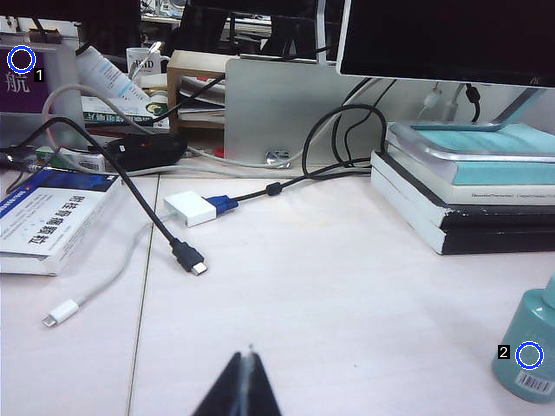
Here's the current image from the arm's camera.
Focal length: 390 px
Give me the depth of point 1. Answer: Roughly 50.0 cm.
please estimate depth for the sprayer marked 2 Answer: Roughly 26.9 cm.
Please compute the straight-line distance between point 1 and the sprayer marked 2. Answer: Roughly 62.4 cm.
